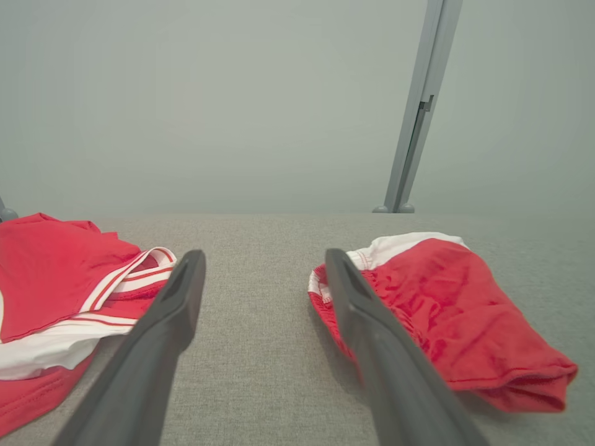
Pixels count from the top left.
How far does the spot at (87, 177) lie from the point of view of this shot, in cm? The spot at (87, 177) sits about 69.5 centimeters away.
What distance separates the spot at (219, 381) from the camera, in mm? About 218 millimeters from the camera.
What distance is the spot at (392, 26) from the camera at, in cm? Estimated at 62.1 centimeters.
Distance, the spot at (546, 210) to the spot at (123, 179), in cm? About 111.9 centimeters.
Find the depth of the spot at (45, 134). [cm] It's roughly 63.6 centimeters from the lens.
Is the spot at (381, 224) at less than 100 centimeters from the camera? Yes.
